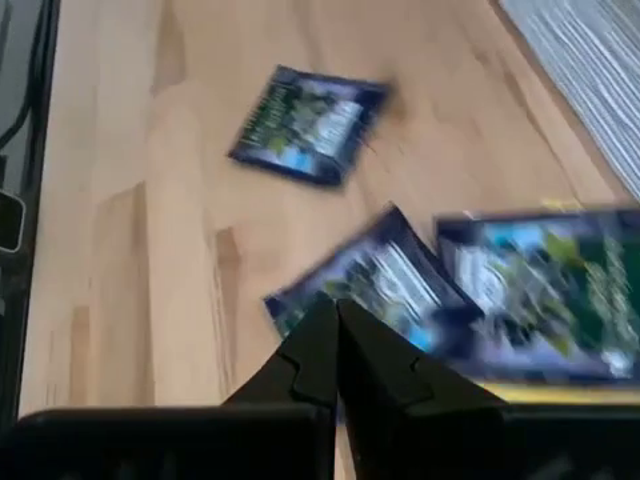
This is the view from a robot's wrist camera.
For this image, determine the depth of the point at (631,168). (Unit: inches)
6.8 in.

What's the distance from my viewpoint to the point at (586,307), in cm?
15.3 cm.

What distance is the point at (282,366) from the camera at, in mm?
68 mm.

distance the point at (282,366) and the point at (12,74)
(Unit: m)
0.452 m.

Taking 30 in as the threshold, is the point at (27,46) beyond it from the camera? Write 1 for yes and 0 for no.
0

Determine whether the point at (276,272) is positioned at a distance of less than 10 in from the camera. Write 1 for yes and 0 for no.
1

